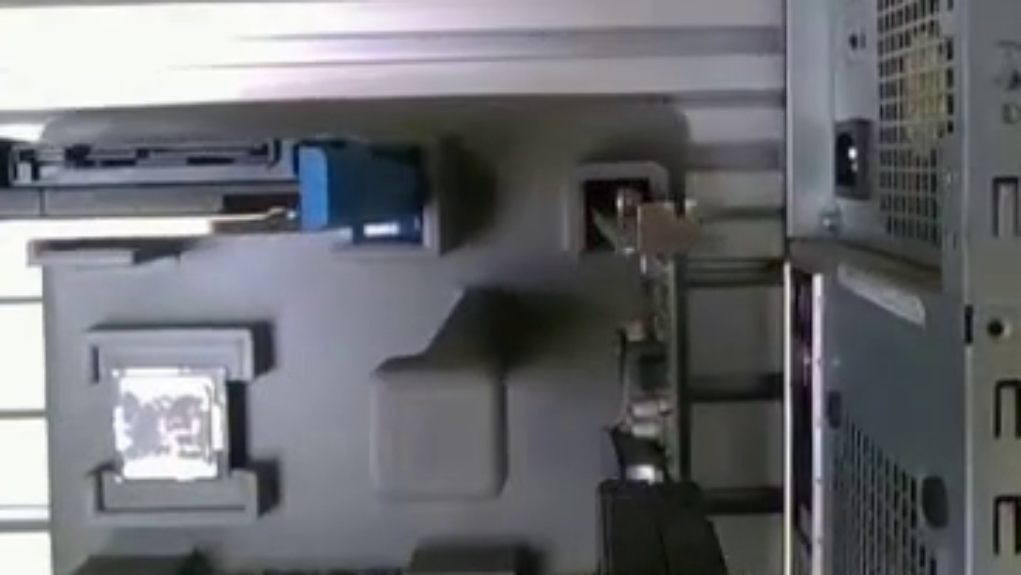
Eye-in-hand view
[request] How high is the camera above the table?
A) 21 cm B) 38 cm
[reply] B
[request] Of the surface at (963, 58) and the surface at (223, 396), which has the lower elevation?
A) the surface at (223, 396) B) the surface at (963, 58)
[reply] A
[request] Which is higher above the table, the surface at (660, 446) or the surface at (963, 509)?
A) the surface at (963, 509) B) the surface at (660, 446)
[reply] A
